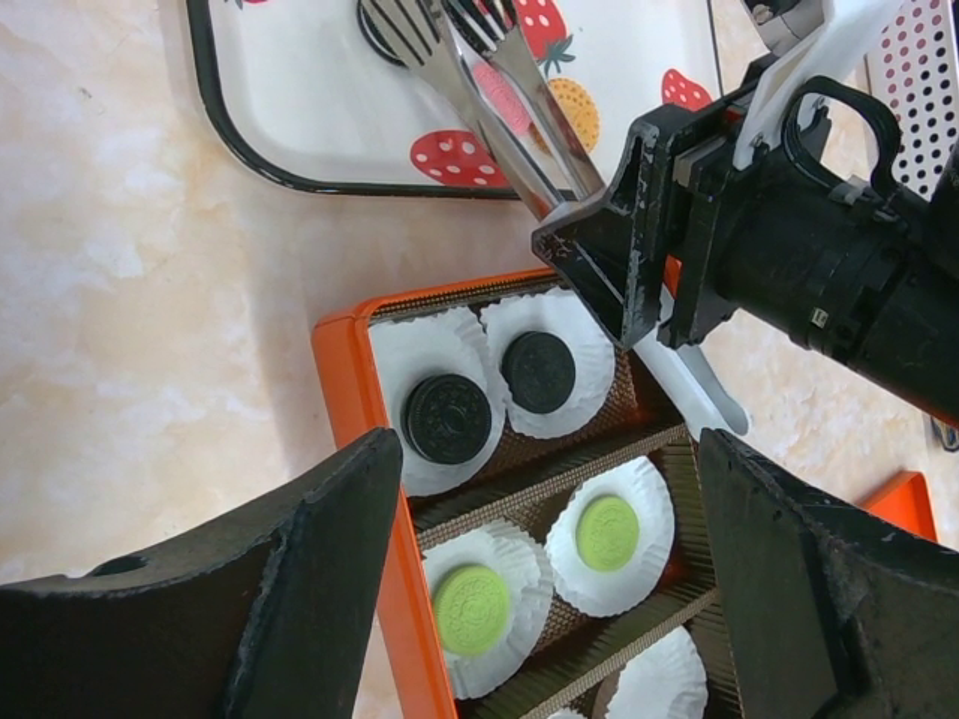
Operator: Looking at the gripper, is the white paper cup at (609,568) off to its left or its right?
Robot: Should be right.
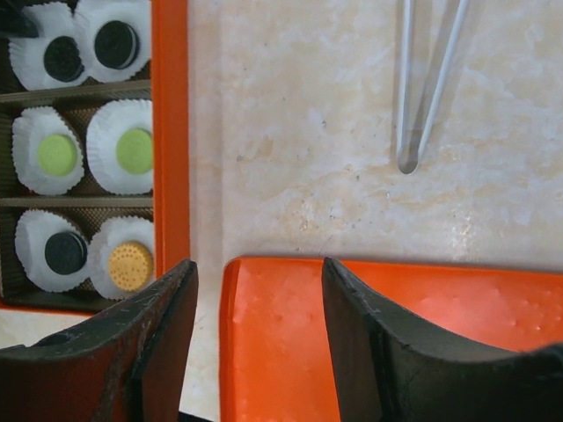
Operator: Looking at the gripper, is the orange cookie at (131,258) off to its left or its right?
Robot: Should be left.
